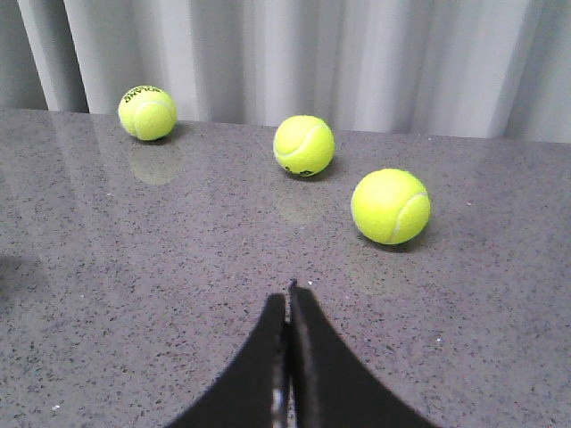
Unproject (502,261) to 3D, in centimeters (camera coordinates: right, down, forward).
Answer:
(18.8, 5.0, 37.9)

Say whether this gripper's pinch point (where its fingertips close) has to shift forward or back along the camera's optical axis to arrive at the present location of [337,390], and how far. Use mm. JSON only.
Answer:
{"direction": "back", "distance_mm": 46}

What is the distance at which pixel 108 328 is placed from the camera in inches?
12.27

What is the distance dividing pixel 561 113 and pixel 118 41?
0.60 metres

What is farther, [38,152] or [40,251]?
[38,152]

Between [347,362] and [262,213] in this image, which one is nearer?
[347,362]

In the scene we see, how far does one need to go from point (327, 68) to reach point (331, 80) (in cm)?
1.8

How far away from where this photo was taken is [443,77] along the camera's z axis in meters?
0.58

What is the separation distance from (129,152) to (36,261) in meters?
0.20

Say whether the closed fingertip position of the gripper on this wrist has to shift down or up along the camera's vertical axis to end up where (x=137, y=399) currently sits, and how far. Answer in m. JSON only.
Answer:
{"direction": "down", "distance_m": 0.086}

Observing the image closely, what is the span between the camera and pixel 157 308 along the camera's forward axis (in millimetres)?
327

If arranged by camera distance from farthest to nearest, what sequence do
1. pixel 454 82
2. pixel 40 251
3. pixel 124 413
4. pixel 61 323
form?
pixel 454 82, pixel 40 251, pixel 61 323, pixel 124 413

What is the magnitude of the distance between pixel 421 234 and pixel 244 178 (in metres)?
0.20

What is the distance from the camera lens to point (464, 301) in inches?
13.33

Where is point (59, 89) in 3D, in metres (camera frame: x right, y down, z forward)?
(-0.320, -0.164, 0.635)

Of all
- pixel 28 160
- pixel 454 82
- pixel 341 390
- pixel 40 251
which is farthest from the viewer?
pixel 454 82

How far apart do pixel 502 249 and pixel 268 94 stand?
14.09 inches

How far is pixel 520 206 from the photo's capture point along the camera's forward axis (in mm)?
451

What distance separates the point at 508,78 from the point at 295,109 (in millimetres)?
275

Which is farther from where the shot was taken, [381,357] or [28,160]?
[28,160]

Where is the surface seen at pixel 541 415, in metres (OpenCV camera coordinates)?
(0.154, 0.126, 0.263)

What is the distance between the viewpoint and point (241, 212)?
17.08 inches

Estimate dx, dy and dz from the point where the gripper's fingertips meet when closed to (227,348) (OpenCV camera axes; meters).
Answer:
(-0.040, 0.066, 0.182)

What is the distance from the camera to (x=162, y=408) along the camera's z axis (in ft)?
0.86

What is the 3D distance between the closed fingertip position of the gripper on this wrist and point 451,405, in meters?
0.20

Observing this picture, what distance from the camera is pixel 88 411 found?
0.26m

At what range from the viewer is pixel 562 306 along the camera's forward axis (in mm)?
337
